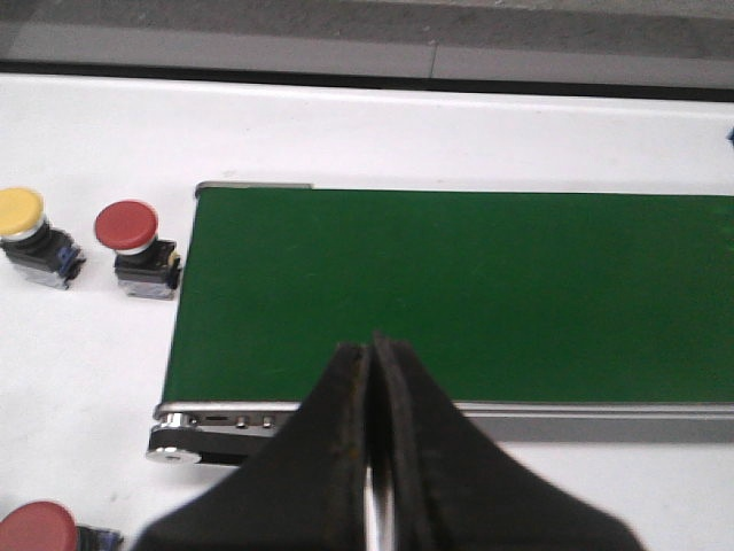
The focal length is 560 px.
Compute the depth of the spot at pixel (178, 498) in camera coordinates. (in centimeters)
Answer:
About 33.9 centimeters from the camera.
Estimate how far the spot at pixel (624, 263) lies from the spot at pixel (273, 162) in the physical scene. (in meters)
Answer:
0.288 meters or so.
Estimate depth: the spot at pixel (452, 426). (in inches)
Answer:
3.1 inches or so.
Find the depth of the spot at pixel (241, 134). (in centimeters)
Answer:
Its depth is about 50.5 centimeters.
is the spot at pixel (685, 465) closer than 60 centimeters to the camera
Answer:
yes
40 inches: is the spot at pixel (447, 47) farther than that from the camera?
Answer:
no
